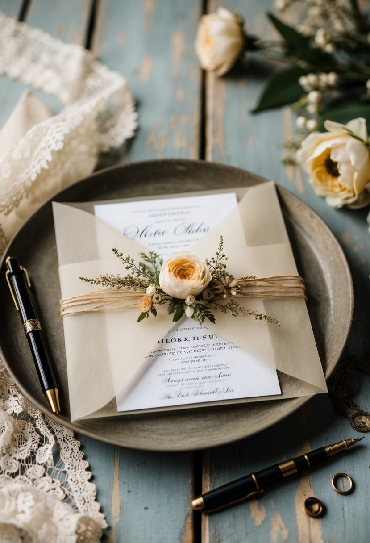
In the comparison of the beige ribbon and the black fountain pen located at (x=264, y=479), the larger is the beige ribbon.
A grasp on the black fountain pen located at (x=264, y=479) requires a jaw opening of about 1.2 centimeters.
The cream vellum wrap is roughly 17.9 centimeters across.
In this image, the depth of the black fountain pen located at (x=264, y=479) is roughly 43.3 centimeters.
